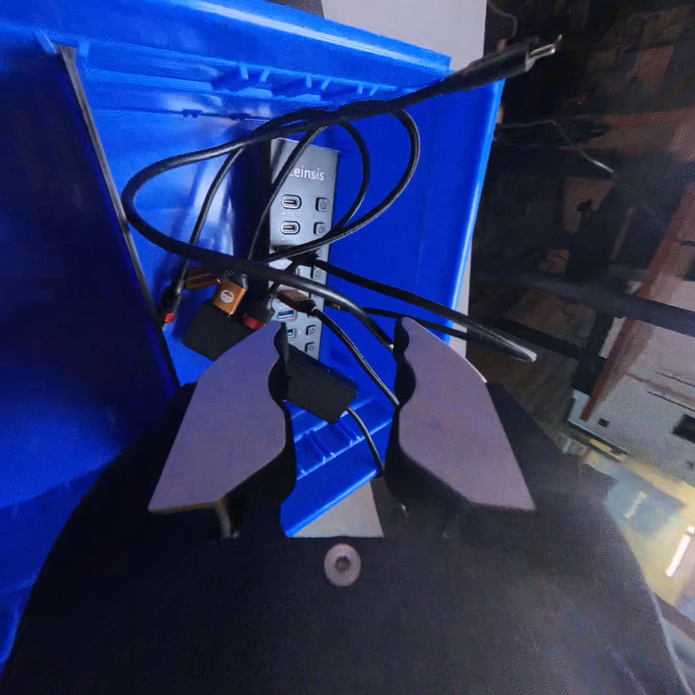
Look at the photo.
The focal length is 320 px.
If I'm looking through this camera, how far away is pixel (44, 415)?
164 millimetres
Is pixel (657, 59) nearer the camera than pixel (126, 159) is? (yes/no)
no
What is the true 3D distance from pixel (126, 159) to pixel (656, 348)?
5413 millimetres
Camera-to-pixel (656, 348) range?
3925 millimetres
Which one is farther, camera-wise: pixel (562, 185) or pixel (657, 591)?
pixel (657, 591)
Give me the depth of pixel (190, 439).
75 millimetres
